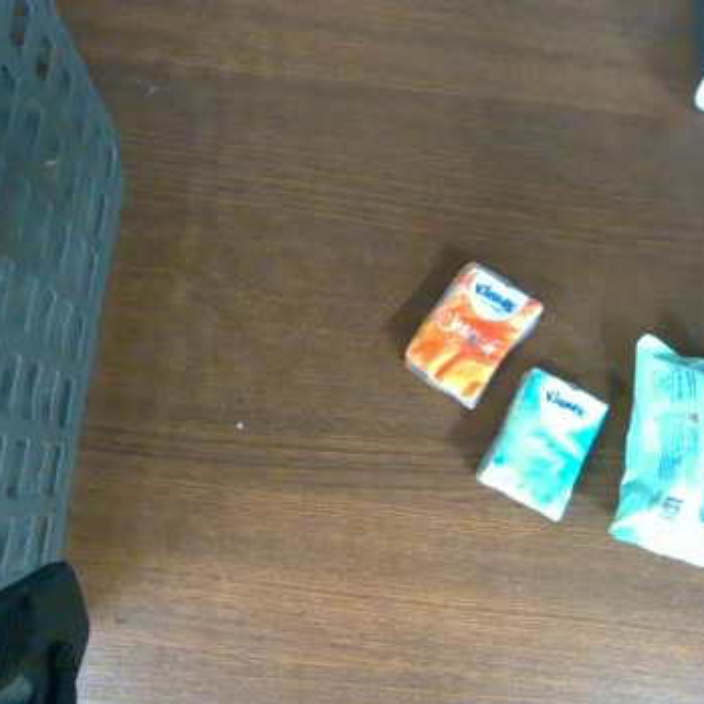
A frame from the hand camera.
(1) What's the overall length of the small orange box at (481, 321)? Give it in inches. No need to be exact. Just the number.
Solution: 3
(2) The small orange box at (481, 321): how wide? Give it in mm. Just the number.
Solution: 51
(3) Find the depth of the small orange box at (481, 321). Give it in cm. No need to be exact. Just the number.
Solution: 40
